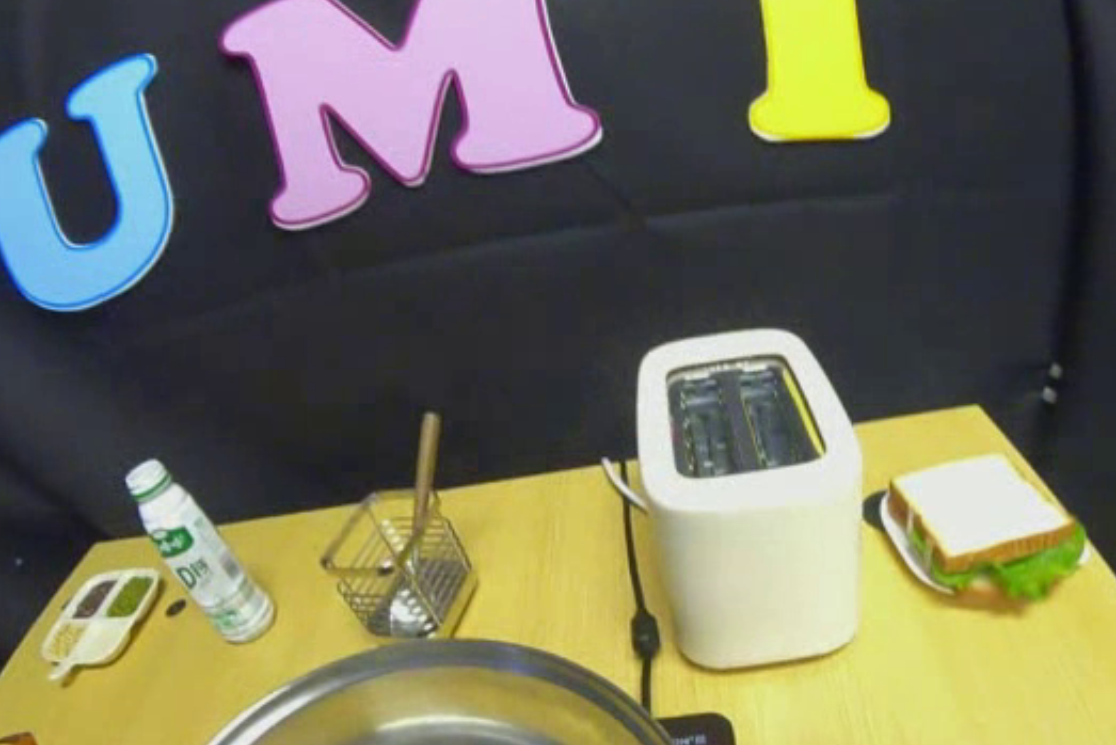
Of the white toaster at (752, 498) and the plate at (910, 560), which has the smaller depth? The white toaster.
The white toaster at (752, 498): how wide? ~11.9 cm.
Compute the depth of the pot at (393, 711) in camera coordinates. ~32.5 cm.
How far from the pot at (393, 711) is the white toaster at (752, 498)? ~23.3 cm.
